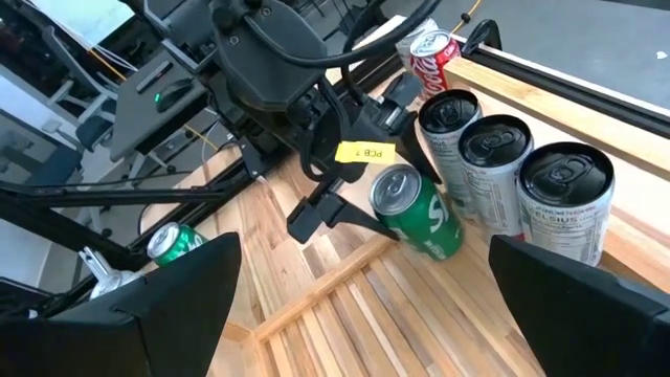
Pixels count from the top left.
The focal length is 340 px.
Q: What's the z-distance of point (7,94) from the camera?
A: 254.2 cm.
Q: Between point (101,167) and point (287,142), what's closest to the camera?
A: Point (287,142).
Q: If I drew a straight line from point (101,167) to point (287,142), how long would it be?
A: 304.4 cm.
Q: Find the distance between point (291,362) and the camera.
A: 40.8 cm.
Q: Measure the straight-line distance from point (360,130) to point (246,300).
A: 35.9 cm.
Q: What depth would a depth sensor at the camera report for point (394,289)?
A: 40.4 cm.
